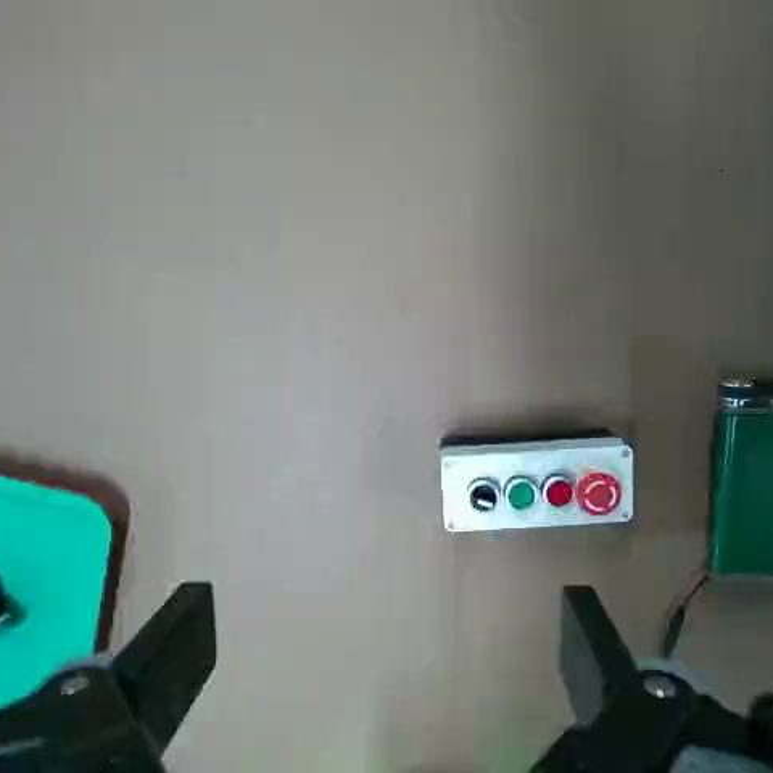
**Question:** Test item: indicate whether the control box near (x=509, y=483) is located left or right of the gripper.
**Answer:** Right, I think.

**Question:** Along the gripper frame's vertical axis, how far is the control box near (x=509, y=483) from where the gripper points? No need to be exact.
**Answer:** The gripper should go 3 in down.

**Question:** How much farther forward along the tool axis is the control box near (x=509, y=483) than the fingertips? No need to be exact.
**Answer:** Around 15 in forward.

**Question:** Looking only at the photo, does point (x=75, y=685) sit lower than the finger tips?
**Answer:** Yes.

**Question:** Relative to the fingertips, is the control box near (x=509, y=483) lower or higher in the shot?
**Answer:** The control box near (x=509, y=483) is higher in the shot.

